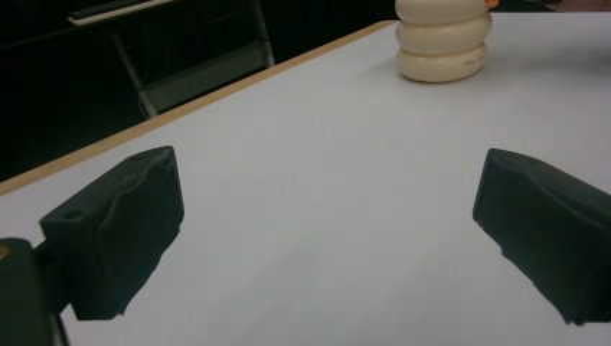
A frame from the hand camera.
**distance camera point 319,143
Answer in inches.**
Approx. 12 inches

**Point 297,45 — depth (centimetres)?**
Approx. 200 centimetres

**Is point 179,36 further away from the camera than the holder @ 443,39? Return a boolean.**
True

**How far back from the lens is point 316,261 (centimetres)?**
Approx. 20 centimetres

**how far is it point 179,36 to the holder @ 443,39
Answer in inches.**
Approx. 68 inches

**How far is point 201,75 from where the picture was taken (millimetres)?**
Approx. 1776 millimetres

